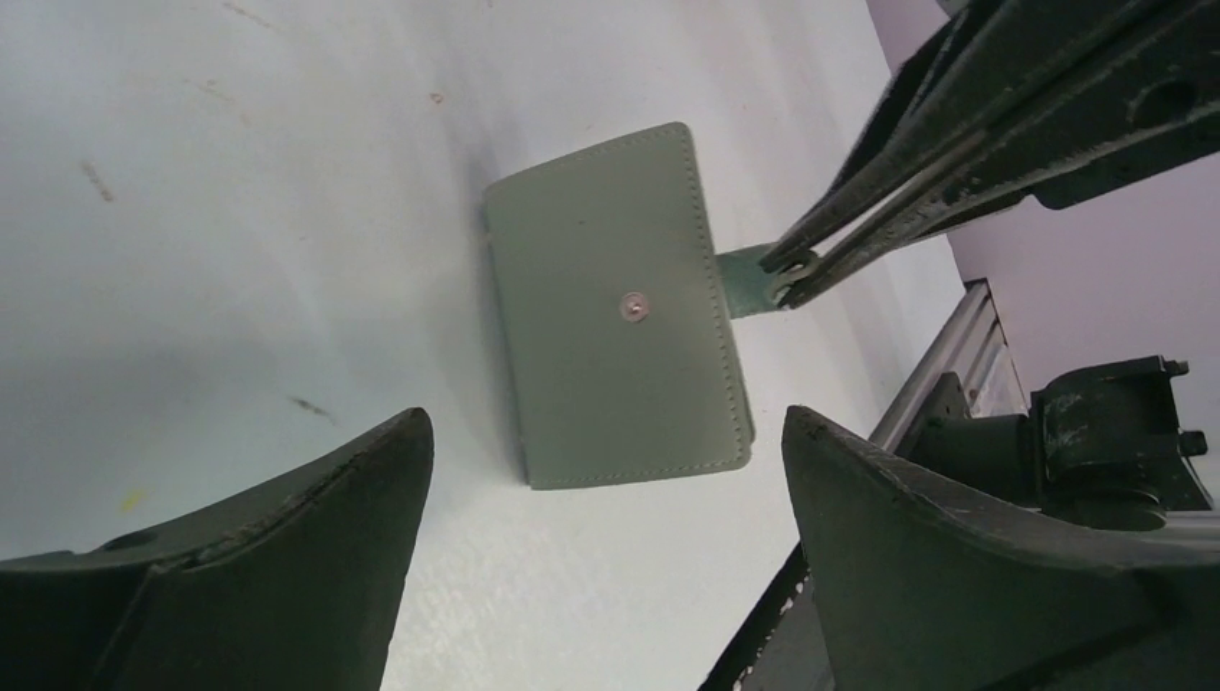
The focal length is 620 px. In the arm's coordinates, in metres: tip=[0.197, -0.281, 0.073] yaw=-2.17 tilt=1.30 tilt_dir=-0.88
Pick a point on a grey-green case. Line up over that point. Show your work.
Grey-green case: at (633, 409)
Spot straight below the gripper: (460, 450)
Offset right in the picture ≈ 0.029 m
Offset up in the picture ≈ 0.010 m
Picture right, in the arm's axes = (cos(yaw), sin(yaw)) = (cos(-2.17), sin(-2.17)) = (-0.564, -0.826)
Picture up, in the arm's axes = (-sin(yaw), cos(yaw)) = (0.826, -0.564)
Move = offset right × picture right + offset up × picture up = 0.029 × (-0.564, -0.826) + 0.010 × (0.826, -0.564) = (-0.008, -0.030) m
Goal = tip + move = (0.197, -0.281) + (-0.008, -0.030) = (0.189, -0.311) m
Length of the move = √((-0.008)² + (-0.030)²) = 0.031 m
Lined up before moving (within 0.02 m)? 0.031 ≥ 0.02, so no
